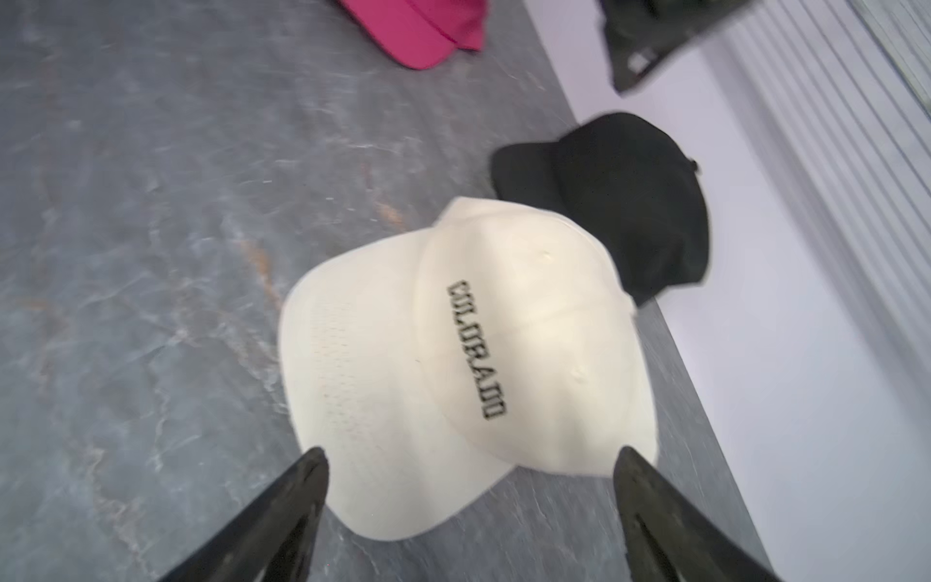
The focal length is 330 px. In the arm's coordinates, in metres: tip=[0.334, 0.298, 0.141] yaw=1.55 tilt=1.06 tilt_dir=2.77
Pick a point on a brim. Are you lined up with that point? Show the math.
Brim: pixel (409, 471)
Where the gripper would land if lowered vertically: (356, 469)
Offset right in the image ≈ 0.033 m
Offset up in the image ≈ 0.000 m
Image right, in the arm's axes = (cos(yaw), sin(yaw)) = (cos(1.55), sin(1.55)) = (0.021, 1.000)
Image up, in the arm's axes = (-sin(yaw), cos(yaw)) = (-1.000, 0.021)
Move = offset right · image right + offset up · image up = 0.033 · (0.021, 1.000) + 0.000 · (-1.000, 0.021) = (0.001, 0.033) m
Target = tip + move = (0.334, 0.298) + (0.001, 0.033) = (0.335, 0.331) m
Distance to move = √(0.001² + 0.033²) = 0.033 m
Lined up (within 0.02 m)? 0.033 ≥ 0.02, so no
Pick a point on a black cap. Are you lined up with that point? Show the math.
Black cap: pixel (612, 176)
Where the gripper would land if lowered vertically: (356, 469)
Offset right in the image ≈ 0.187 m
Offset up in the image ≈ 0.239 m
Image right, in the arm's axes = (cos(yaw), sin(yaw)) = (cos(1.55), sin(1.55)) = (0.021, 1.000)
Image up, in the arm's axes = (-sin(yaw), cos(yaw)) = (-1.000, 0.021)
Move = offset right · image right + offset up · image up = 0.187 · (0.021, 1.000) + 0.239 · (-1.000, 0.021) = (-0.235, 0.192) m
Target = tip + move = (0.334, 0.298) + (-0.235, 0.192) = (0.099, 0.490) m
Distance to move = √((-0.235)² + 0.192²) = 0.303 m
Lined up (within 0.02 m)? 0.303 ≥ 0.02, so no
